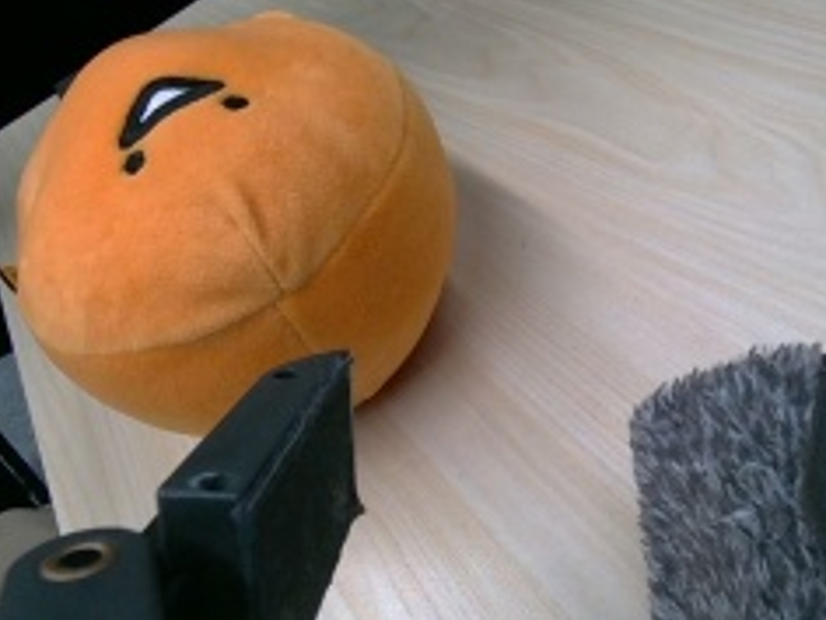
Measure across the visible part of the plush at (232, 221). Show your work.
Actual size: about 10.9 cm
Edges: (20, 260), (451, 182)
Size in pixels = sqrt((451 - 20)^2 + (260 - 182)^2) = 438 px
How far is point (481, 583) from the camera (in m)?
0.18
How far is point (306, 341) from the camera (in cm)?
18.2
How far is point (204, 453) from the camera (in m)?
0.07
